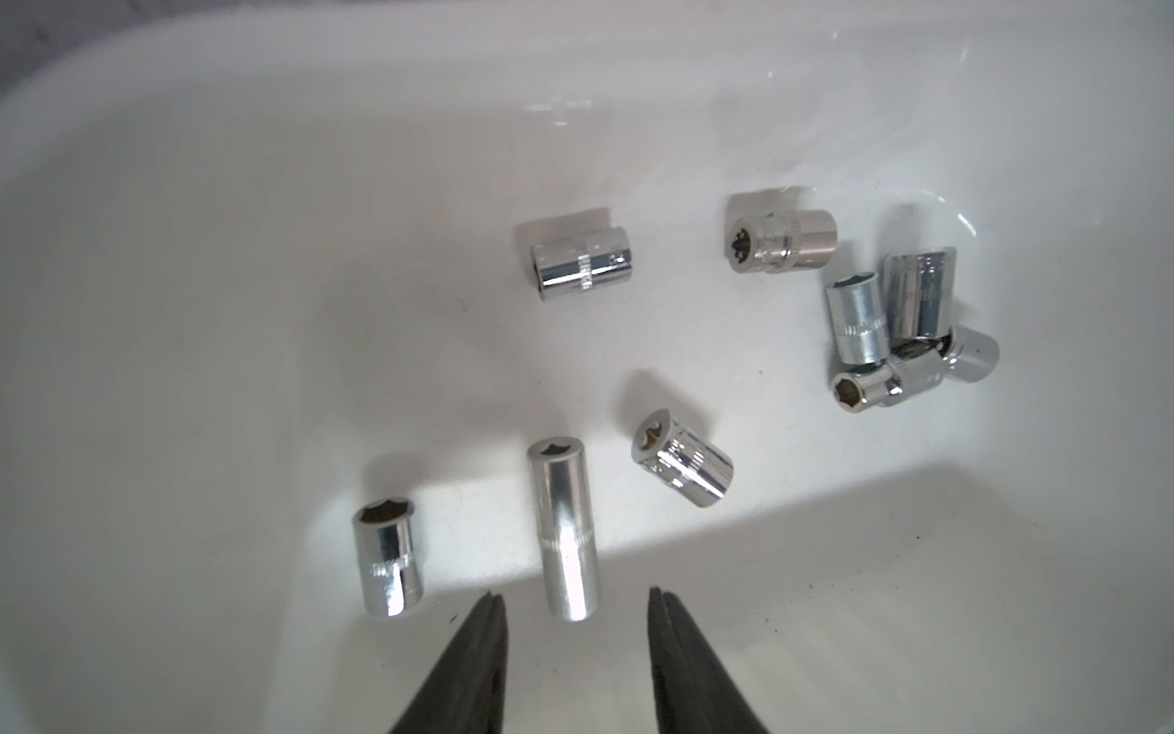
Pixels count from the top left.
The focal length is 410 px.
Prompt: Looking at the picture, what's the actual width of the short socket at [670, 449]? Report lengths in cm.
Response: 1.6 centimetres

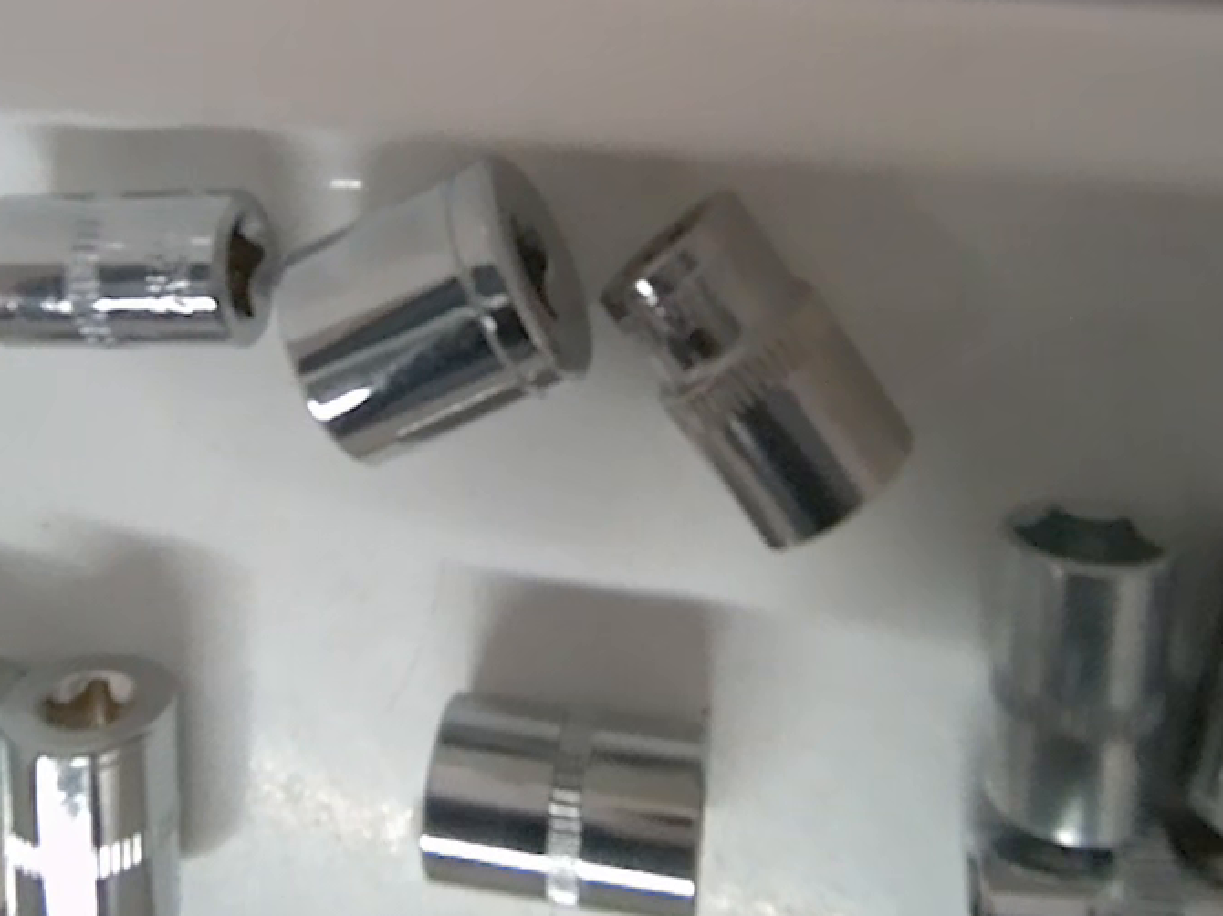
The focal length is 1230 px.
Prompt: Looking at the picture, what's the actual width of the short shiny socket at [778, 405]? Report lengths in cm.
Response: 1.5 centimetres

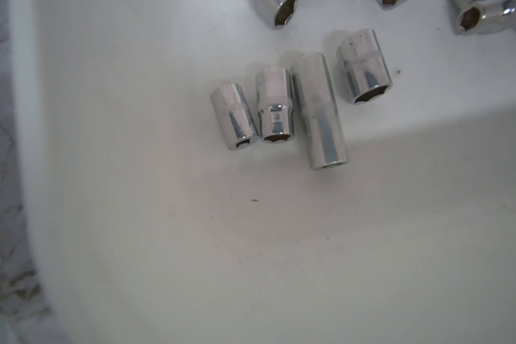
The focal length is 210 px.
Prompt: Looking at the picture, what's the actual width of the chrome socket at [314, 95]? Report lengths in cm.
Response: 1.6 centimetres

